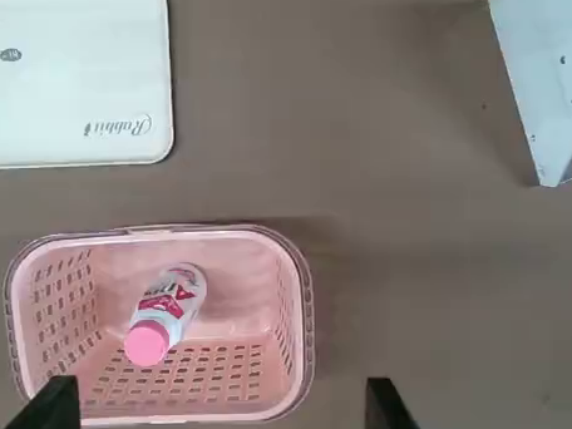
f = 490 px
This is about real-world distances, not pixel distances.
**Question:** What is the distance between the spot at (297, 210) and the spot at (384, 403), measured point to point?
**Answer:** 50.6 centimeters

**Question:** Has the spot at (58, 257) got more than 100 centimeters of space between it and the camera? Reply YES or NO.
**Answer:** NO

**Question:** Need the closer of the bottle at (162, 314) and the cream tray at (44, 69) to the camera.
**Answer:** the bottle

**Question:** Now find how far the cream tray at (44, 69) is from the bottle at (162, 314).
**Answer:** 35.7 centimeters

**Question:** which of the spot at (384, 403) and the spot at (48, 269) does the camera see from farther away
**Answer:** the spot at (48, 269)

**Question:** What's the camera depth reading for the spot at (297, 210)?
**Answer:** 62.4 centimeters

